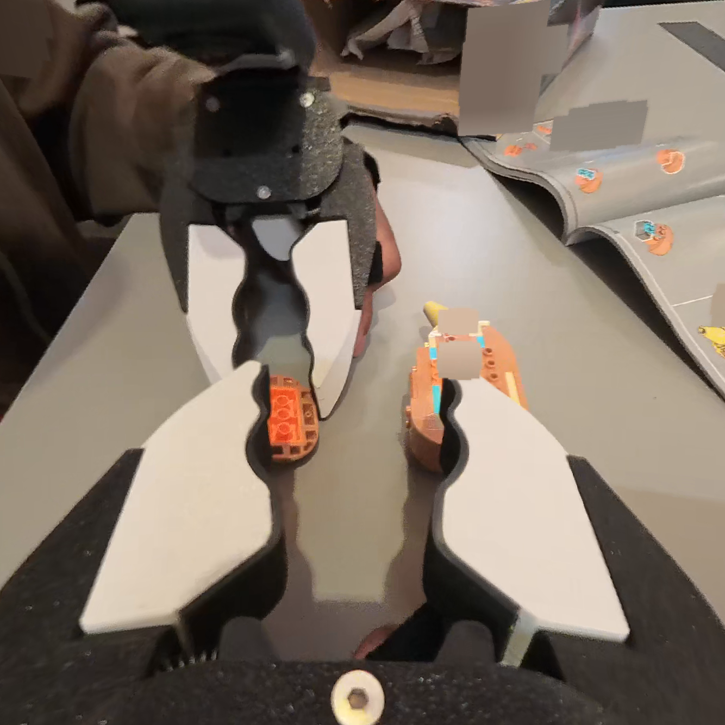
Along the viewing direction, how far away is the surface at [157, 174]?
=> 35.3 centimeters.
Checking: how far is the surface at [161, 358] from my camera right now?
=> 25.4 centimeters.
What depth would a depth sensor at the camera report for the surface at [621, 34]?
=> 59.1 centimeters.
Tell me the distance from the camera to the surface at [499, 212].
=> 33.8 centimeters.
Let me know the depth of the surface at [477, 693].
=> 4.8 centimeters.
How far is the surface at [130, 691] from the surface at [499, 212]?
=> 35.0 centimeters.
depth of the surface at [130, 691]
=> 5.0 centimeters.
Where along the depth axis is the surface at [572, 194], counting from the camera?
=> 30.0 centimeters.
